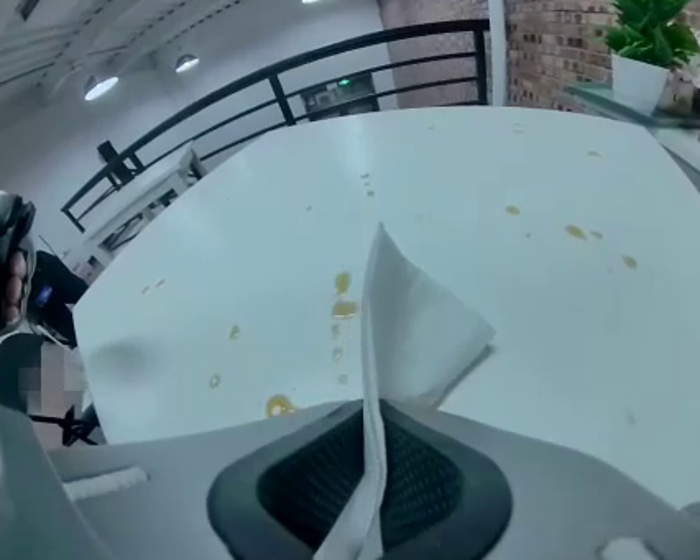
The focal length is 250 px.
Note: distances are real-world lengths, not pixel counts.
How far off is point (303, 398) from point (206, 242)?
0.233 metres

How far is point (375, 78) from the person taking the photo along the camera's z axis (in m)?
5.215

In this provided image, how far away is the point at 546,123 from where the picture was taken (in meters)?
0.243

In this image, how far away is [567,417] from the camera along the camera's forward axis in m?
0.077

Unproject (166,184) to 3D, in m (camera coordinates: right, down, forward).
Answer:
(-0.758, -0.386, 0.868)

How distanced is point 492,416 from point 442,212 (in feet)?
0.484

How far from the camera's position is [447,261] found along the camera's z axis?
0.498 feet

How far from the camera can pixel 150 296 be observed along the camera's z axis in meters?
0.239

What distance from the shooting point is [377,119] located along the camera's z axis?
0.395 meters

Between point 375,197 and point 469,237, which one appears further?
point 375,197

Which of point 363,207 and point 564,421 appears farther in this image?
point 363,207

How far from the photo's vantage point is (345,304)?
154mm

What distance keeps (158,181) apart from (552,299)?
1223 millimetres

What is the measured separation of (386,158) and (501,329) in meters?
0.238

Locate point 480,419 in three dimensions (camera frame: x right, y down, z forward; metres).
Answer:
(0.056, 0.061, 0.091)

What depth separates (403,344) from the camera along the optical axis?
0.406 feet

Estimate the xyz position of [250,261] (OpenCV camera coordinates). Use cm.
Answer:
(-8.9, -1.6, 21.6)

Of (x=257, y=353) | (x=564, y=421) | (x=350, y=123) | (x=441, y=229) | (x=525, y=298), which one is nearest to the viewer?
(x=564, y=421)

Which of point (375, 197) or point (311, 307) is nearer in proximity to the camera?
point (311, 307)

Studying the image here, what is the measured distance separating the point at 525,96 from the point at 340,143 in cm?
167.1

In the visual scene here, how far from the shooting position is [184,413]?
0.135m

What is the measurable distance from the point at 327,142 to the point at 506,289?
1.198ft

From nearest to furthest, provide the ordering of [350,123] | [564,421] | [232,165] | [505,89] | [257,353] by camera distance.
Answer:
1. [564,421]
2. [257,353]
3. [350,123]
4. [232,165]
5. [505,89]
